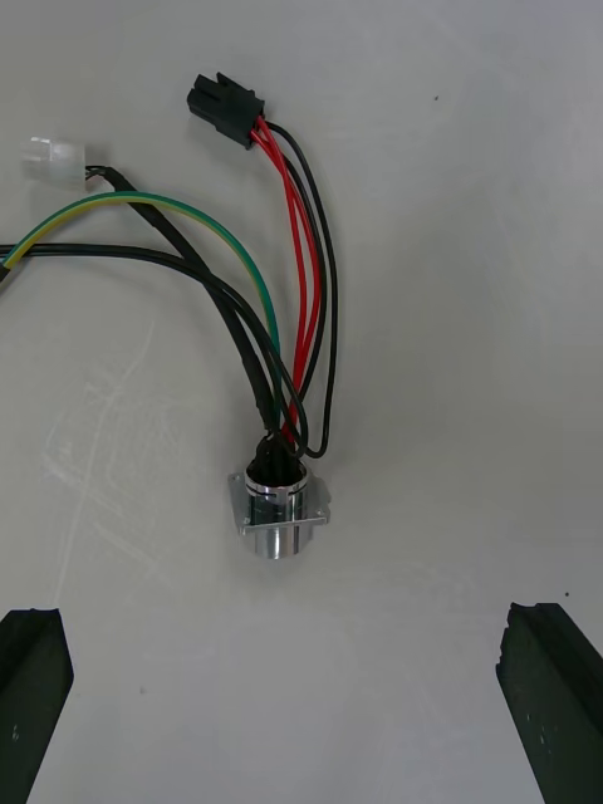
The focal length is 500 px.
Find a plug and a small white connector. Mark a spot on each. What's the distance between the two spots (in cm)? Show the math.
Plug: pixel (226, 107), depth ≈ 16.3 cm
Small white connector: pixel (52, 158), depth ≈ 16.8 cm
Offset across the image ≈ 6.3 cm
Depth offset = 16.8 − 16.3 = 0.5 cm
Total distance = √(offset across the image² + depth offset²) = √(6.3² + 0.5²) = 6.3 cm
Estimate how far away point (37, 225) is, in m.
0.170
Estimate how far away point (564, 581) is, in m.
0.197
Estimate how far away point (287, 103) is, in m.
0.173
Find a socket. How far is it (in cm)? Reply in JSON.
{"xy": [283, 503], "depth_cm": 15.7}
